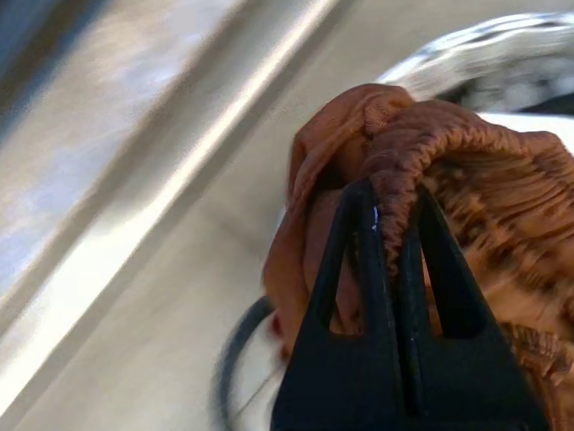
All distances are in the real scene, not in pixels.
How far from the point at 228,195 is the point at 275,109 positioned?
0.143 metres

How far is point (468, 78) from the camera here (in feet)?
1.233

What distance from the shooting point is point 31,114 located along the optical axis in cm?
46.3

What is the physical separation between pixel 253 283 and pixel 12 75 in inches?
16.05

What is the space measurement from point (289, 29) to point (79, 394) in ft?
2.011

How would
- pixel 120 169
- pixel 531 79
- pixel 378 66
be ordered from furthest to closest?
pixel 378 66 → pixel 120 169 → pixel 531 79

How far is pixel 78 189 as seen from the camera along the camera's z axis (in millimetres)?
467

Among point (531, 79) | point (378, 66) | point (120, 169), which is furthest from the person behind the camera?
point (378, 66)

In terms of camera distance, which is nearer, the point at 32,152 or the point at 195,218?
the point at 32,152

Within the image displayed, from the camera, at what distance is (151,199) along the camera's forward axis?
523 millimetres

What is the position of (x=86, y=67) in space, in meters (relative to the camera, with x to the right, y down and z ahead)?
(-0.179, -0.133, 0.455)

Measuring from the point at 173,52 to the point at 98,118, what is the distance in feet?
0.298

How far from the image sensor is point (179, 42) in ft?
1.468

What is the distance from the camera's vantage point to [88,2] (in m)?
0.411

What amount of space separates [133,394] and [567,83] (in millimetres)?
702

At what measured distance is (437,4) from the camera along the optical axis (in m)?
0.668

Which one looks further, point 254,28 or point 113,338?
point 113,338

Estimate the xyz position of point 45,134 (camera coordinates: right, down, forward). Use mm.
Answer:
(-219, -74, 464)

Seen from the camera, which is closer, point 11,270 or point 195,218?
point 11,270

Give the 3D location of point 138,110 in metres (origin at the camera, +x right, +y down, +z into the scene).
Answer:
(-0.134, -0.096, 0.457)

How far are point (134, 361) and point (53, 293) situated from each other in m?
0.305

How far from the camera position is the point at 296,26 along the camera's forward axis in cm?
56.4

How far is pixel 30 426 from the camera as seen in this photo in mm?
774
